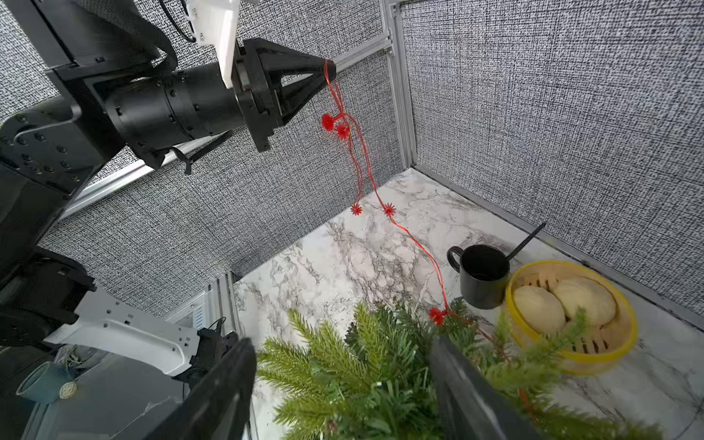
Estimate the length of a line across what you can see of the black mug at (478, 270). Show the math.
Real span ≈ 12.1 cm
Edge pixels: (478, 244), (478, 308)
Apparent span = 308 − 244 = 64 px
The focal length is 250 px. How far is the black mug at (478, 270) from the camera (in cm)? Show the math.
Distance from the camera = focal length × real span ÷ apparent span = 250 × 12.1 ÷ 64 = 47.3 cm
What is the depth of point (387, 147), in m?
0.90
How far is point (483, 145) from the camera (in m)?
0.63
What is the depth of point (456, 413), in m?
0.08
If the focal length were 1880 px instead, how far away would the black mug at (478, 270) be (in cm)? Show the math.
Distance from the camera = focal length × real span ÷ apparent span = 1880 × 12.1 ÷ 64 = 355.4 cm
